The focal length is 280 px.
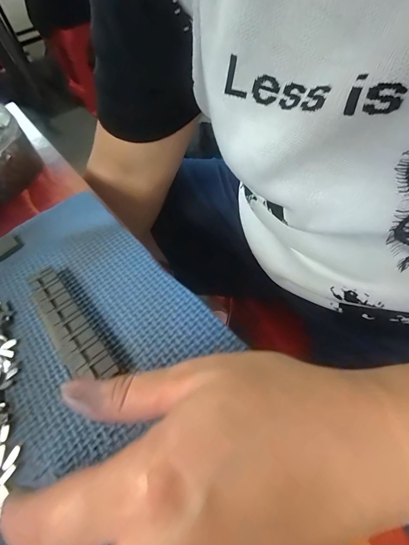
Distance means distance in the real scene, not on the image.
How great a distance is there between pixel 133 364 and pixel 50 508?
7.6 cm

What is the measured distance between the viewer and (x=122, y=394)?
11.6cm

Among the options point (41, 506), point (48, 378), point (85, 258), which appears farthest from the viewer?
point (85, 258)

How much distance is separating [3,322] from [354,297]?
0.262 metres

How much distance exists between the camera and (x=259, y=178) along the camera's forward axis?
18.4 cm

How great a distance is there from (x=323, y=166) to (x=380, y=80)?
4.2 centimetres

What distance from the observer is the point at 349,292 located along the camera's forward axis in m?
0.236

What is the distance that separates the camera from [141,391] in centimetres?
11.5

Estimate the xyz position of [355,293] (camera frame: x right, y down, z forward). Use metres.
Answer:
(0.125, 0.017, 0.233)

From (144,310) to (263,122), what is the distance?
0.440 feet

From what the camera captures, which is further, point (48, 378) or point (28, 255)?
point (28, 255)

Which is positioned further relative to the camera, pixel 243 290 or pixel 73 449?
pixel 243 290

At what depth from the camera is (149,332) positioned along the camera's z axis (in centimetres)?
17.0

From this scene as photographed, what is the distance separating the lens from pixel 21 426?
150mm

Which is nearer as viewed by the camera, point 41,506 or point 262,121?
point 41,506

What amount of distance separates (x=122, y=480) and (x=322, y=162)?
6.48 inches

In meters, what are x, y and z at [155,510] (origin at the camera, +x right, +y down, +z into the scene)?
(-0.014, 0.066, 0.078)

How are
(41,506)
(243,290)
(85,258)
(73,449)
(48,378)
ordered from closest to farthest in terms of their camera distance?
(41,506) → (73,449) → (48,378) → (85,258) → (243,290)

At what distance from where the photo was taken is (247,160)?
0.603 ft

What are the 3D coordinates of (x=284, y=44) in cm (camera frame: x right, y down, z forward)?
(4.1, -11.6, 14.4)

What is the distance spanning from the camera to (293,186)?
0.174 meters

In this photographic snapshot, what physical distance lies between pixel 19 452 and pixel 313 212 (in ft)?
0.698

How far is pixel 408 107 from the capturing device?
0.120 meters
